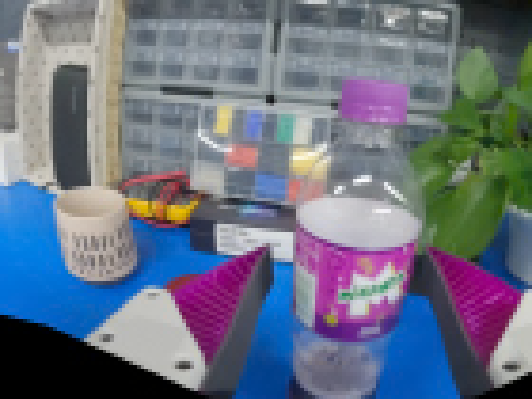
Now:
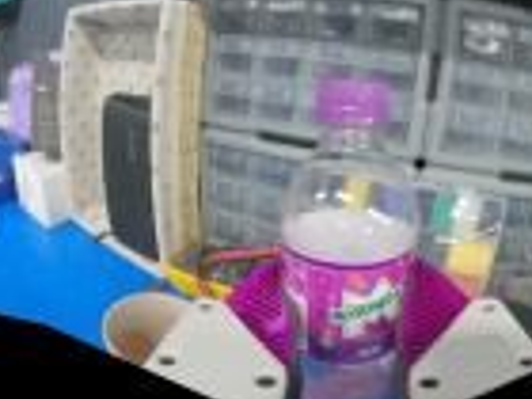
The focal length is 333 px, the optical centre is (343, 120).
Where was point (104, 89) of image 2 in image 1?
[50, 67]
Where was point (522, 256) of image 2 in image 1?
hidden
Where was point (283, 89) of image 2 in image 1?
[177, 54]
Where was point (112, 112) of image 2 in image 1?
[60, 77]
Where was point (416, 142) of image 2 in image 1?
[265, 83]
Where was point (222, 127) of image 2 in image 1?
[136, 86]
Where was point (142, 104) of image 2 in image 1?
[82, 69]
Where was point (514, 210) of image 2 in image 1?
hidden
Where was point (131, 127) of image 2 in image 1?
[74, 85]
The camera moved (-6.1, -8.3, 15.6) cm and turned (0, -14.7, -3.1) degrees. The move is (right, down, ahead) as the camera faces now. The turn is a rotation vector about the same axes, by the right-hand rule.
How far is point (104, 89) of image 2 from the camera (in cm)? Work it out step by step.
Same point in image 1: (50, 67)
Lens distortion: too large to triangulate
Estimated depth ~ 43.4 cm
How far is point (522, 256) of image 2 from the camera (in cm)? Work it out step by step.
Same point in image 1: hidden, so can't triangulate
Estimated depth ~ 34.1 cm
